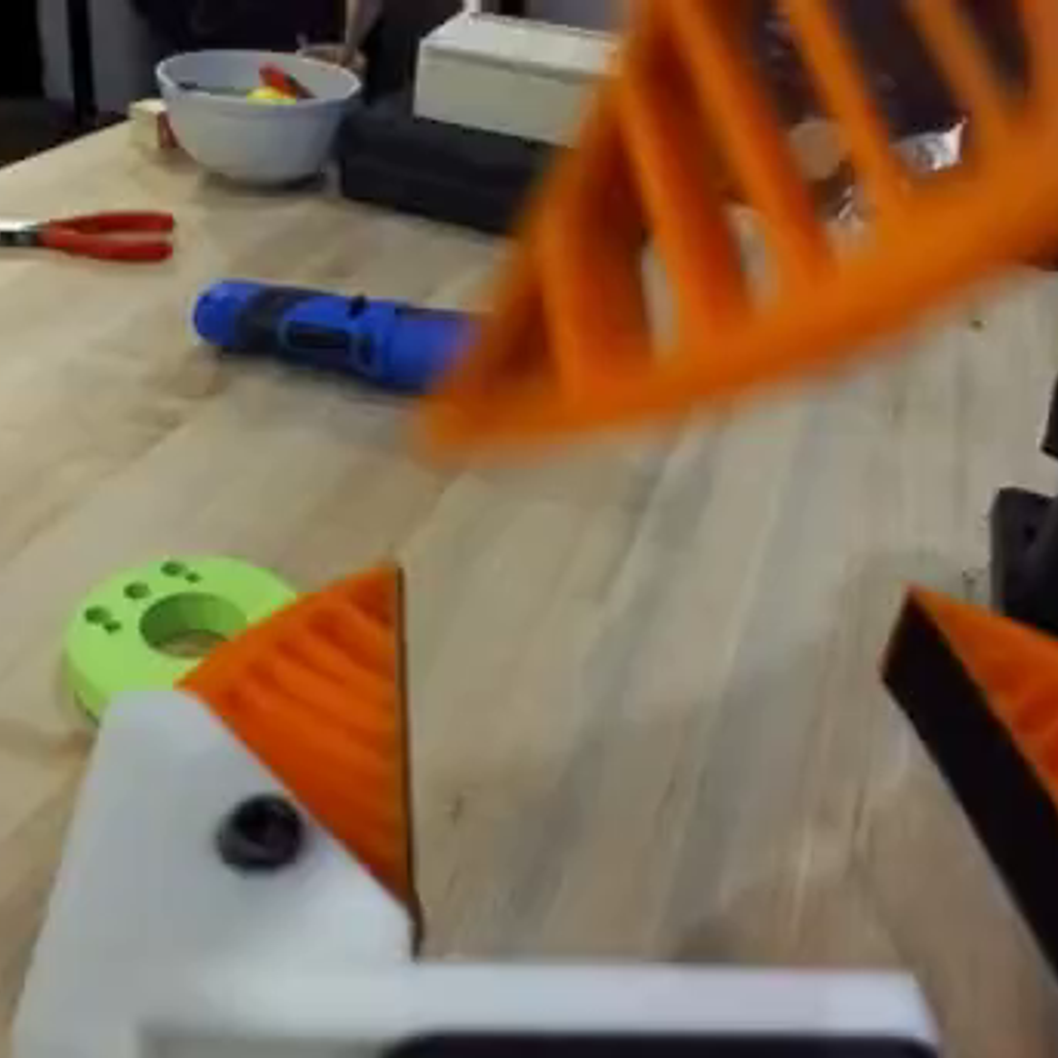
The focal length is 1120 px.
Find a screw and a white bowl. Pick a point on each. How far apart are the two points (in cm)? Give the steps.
Screw: at (260, 834), depth ≈ 13.3 cm
White bowl: at (254, 140), depth ≈ 79.5 cm
Gap across the image ≈ 34.2 cm
Depth gap = 79.5 - 13.3 = 66.2 cm
Distance = sqrt(gap across the image^2 + depth gap^2) = sqrt(34.2^2 + 66.2^2) = 74.5 cm
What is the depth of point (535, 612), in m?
0.457
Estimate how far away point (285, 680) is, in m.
0.165
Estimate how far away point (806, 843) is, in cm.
37.0
